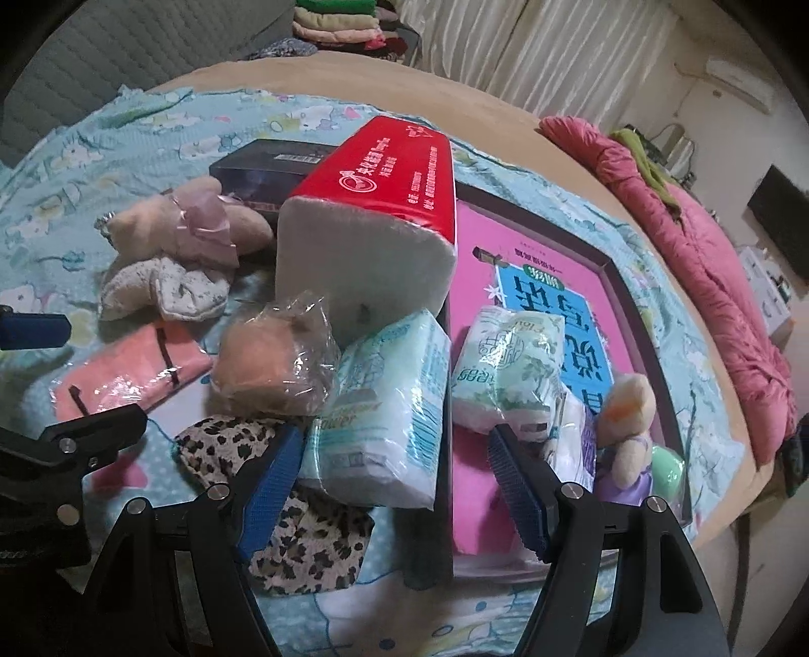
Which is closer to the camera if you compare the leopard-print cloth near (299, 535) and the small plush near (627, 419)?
Of the two, the leopard-print cloth near (299, 535) and the small plush near (627, 419), the one nearest the camera is the leopard-print cloth.

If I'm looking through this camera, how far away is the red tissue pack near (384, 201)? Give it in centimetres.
From where the picture was taken, the red tissue pack near (384, 201) is about 11.3 centimetres away.

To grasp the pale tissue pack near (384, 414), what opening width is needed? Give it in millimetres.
A grasp on the pale tissue pack near (384, 414) requires a jaw opening of about 44 millimetres.

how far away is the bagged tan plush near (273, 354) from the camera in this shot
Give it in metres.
In camera coordinates, the bagged tan plush near (273, 354) has a depth of 0.114 metres.

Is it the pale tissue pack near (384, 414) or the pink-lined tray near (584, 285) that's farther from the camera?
Given the pale tissue pack near (384, 414) and the pink-lined tray near (584, 285), the farther one from the lens is the pink-lined tray.

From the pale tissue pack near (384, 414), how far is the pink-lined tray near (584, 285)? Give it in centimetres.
The actual distance between the pale tissue pack near (384, 414) and the pink-lined tray near (584, 285) is close to 29.3 centimetres.

